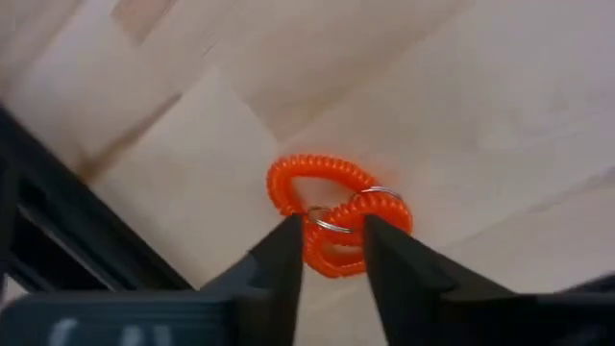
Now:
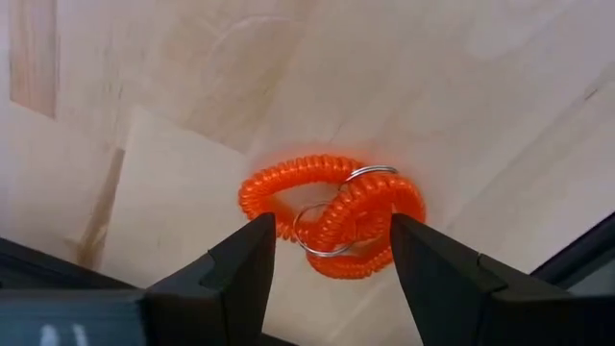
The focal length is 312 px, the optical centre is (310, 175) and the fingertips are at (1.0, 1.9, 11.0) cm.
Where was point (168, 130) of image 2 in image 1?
[229, 98]
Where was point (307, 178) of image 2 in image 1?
[329, 175]
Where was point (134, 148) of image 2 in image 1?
[190, 99]
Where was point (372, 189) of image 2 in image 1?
[375, 205]
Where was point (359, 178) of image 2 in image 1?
[369, 193]
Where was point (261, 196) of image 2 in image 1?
[284, 177]
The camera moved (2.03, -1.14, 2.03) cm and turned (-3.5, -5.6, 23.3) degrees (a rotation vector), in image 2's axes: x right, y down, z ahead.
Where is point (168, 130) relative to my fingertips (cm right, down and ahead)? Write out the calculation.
Match in image 1: (229, 98)
Lens distortion: small
Without the rotation = (229, 98) rotated by (3.5, 5.6, -23.3) degrees = (232, 112)
Disparity in x = 232 - 168 = 64 px
Pixels from centre = 232 - 310 = -78 px
Depth = (focal length * move right - pixels from centre * move ahead) / disparity = (312 * 2.03 - (-78) * 2.03) / 64 = (633.36 - (-158.34)) / 64 = 791.7 / 64 = 12.4 cm
Right of the camera = (x - centre x) * depth / focal length = (168 - 310) * 12.4 / 312 = -5.6 cm
Down from the camera = (y - centre y) * depth / focal length = (130 - 175) * 12.4 / 312 = -1.8 cm
Offset = (right, down, depth) - fingertips = (-5.6, -1.8, 12.4) - (1.0, 1.9, 11.0) = (-6.6, -3.7, 1.4) cm
If I closed now, would that point be between the fingertips? no
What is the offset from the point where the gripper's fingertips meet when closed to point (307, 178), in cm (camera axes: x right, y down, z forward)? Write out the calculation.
Match in image 1: (329, 175)
Lens distortion: small
Without the rotation = (329, 175) rotated by (3.5, 5.6, -23.3) degrees = (354, 143)
Disparity in x = 354 - 307 = 47 px
Pixels from centre = 354 - 310 = 44 px
Depth = (focal length * move right - pixels from centre * move ahead) / disparity = (312 * 2.03 - 44 * 2.03) / 47 = (633.36 - 89.32) / 47 = 544.04 / 47 = 11.6 cm
Right of the camera = (x - centre x) * depth / focal length = (307 - 310) * 11.6 / 312 = -0.1 cm
Down from the camera = (y - centre y) * depth / focal length = (178 - 175) * 11.6 / 312 = 0.1 cm
Offset = (right, down, depth) - fingertips = (-0.1, 0.1, 11.6) - (1.0, 1.9, 11.0) = (-1.1, -1.8, 0.6) cm
If I closed now, would that point be between the fingertips? maybe
